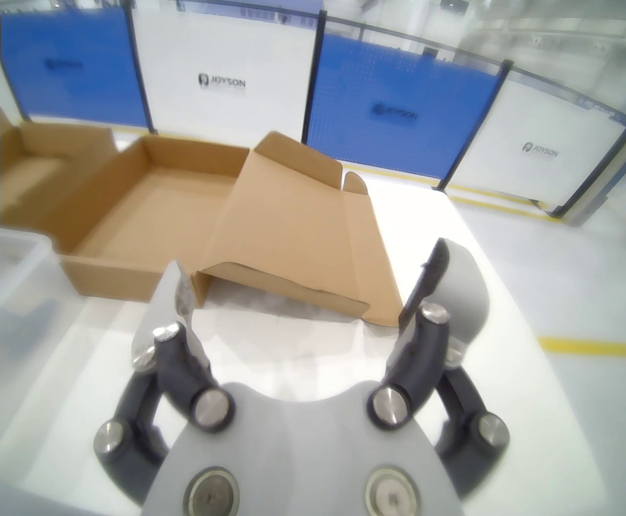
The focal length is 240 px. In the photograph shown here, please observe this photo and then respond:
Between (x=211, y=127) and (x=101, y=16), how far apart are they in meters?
1.15

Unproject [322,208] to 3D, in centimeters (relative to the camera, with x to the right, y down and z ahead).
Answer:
(2.9, -7.6, 42.5)

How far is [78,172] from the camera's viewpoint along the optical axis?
353 mm

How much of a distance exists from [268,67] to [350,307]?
225.3 cm

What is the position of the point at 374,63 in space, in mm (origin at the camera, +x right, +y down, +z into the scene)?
(545, -1477, 1774)

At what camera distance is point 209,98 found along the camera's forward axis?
204.7 centimetres

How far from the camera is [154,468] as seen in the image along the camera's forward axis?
0.189 feet

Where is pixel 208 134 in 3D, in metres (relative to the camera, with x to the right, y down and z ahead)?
(-0.958, -1.149, 2.289)

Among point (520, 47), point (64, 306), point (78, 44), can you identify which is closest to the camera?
point (64, 306)

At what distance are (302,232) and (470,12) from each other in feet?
7.91

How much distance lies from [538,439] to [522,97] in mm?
2759

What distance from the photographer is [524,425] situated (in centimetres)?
24.1

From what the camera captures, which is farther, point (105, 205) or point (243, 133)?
point (243, 133)

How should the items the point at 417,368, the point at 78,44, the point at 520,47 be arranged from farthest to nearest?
the point at 78,44 → the point at 520,47 → the point at 417,368

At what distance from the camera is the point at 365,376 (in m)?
0.26

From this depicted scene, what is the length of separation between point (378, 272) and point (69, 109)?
132.40 inches

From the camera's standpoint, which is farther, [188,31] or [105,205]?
[188,31]

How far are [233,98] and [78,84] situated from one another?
148.3 centimetres

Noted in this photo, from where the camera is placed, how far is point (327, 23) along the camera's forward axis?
164.3 centimetres

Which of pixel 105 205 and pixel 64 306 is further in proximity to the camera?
pixel 105 205

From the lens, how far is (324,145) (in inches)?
89.34

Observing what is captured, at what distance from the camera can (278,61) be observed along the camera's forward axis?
1819 mm

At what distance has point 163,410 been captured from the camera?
210mm
